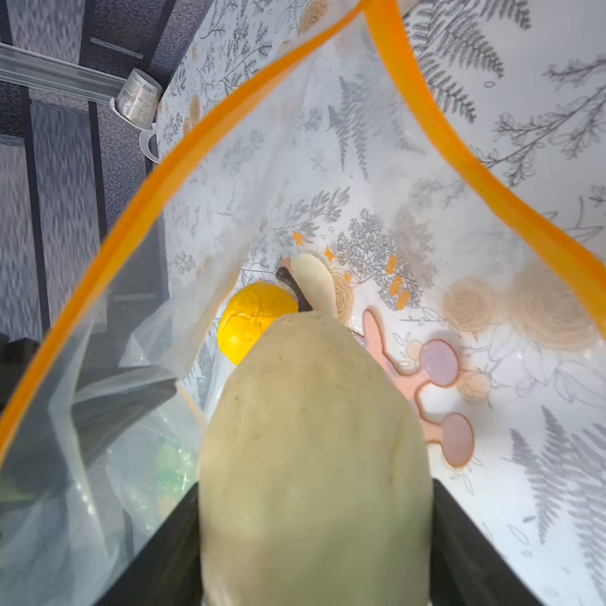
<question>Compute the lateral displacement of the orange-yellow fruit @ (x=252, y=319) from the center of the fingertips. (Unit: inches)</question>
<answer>left: 1.8 in</answer>
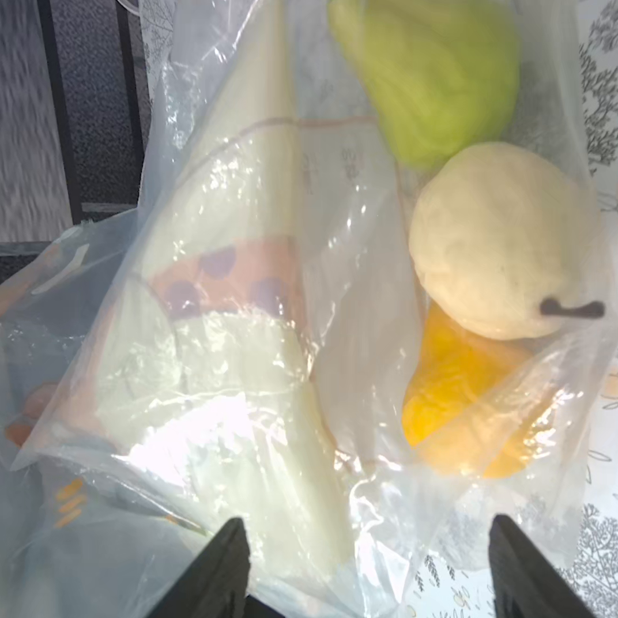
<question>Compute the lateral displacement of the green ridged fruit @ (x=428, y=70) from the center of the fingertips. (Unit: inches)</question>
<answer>right: 0.9 in</answer>
